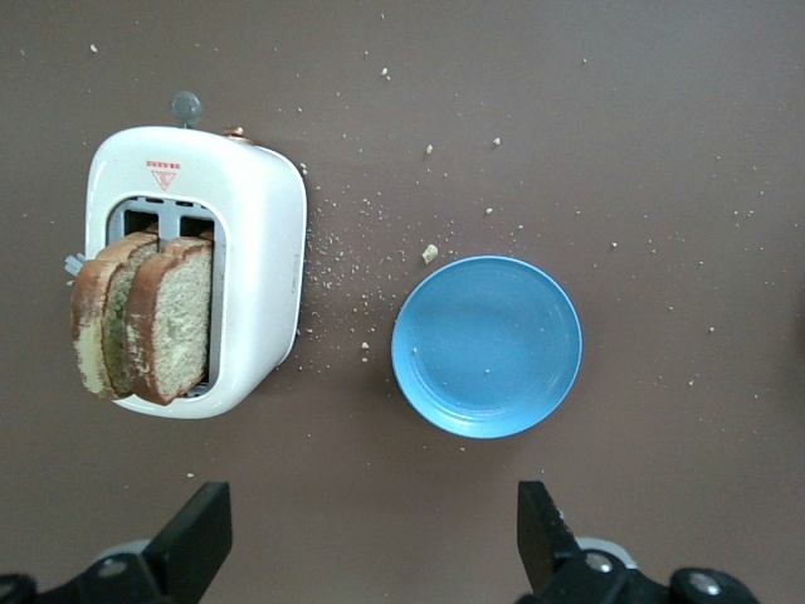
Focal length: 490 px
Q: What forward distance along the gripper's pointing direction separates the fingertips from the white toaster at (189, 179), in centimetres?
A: approx. 19.0 cm
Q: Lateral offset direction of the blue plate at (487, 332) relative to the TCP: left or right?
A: right
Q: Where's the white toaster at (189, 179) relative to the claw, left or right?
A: left
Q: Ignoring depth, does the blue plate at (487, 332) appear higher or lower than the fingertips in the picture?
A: higher
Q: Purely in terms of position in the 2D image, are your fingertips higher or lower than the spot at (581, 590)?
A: higher
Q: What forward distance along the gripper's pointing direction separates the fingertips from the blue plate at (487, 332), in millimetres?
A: approx. 359 mm
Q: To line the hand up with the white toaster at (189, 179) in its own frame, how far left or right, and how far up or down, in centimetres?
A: left 14.3 cm, up 13.6 cm
